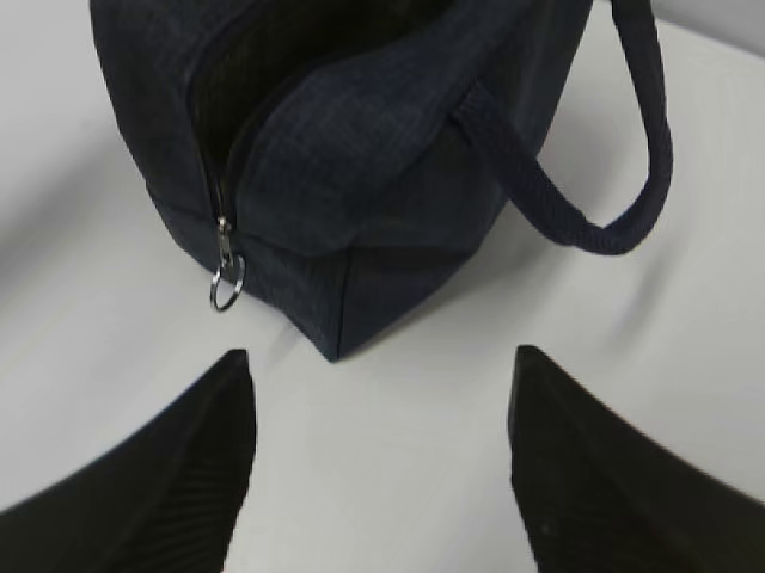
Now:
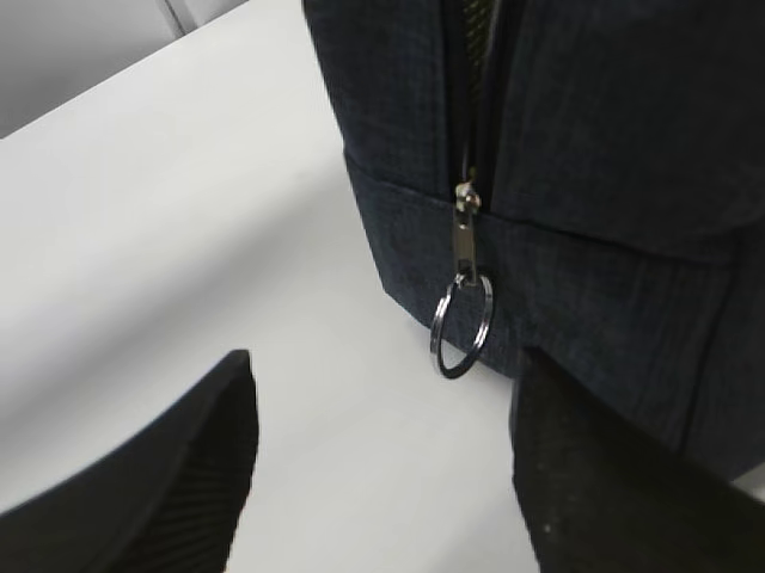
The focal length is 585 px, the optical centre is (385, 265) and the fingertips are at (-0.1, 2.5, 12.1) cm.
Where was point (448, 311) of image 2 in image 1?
[219, 279]
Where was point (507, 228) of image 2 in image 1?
[246, 237]
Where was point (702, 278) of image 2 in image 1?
[340, 262]
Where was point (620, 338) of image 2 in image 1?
[305, 287]
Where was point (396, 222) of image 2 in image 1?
[182, 224]
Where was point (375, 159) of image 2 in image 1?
[167, 195]
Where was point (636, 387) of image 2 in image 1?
[315, 306]
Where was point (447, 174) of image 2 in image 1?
[211, 210]
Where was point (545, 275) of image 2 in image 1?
[268, 259]
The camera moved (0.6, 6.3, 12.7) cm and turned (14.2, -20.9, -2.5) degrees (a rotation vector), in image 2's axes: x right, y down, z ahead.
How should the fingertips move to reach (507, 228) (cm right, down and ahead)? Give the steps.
Same point in image 1: (246, 237)
Lens distortion: small
Without the rotation = (246, 237) rotated by (-14.2, 20.9, 2.5) degrees = (461, 383)
Disparity in y = 383 - 228 = 155 px
Pixels from centre = 383 - 265 = 118 px
Depth = (focal length * move down - pixels from centre * move ahead) / disparity = (585 * 6.3 - 118 * 12.7) / 155 = (3685.5 - 1498.6) / 155 = 2186.9 / 155 = 14.1 cm
Right of the camera = (x - centre x) * depth / focal length = (507 - 385) * 14.1 / 585 = 2.9 cm
Down from the camera = (y - centre y) * depth / focal length = (228 - 265) * 14.1 / 585 = -0.9 cm
Offset = (right, down, depth) - fingertips = (2.9, -0.9, 14.1) - (-0.1, 2.5, 12.1) = (3.0, -3.4, 2.0) cm
Between the fingers? no
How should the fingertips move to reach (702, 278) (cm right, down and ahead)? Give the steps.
Same point in image 1: (340, 262)
Lens distortion: small
Without the rotation = (340, 262) rotated by (-14.2, 20.9, 2.5) degrees = (558, 417)
Disparity in x = 558 - 702 = -144 px
Pixels from centre = 558 - 385 = 173 px
Depth = (focal length * move right - pixels from centre * move ahead) / disparity = (585 * 0.6 - 173 * 12.7) / (-144) = (351 - 2197.1) / (-144) = -1846.1 / (-144) = 12.8 cm
Right of the camera = (x - centre x) * depth / focal length = (702 - 385) * 12.8 / 585 = 6.9 cm
Down from the camera = (y - centre y) * depth / focal length = (278 - 265) * 12.8 / 585 = 0.3 cm
Offset = (right, down, depth) - fingertips = (6.9, 0.3, 12.8) - (-0.1, 2.5, 12.1) = (7.0, -2.2, 0.7) cm
Between the fingers? no
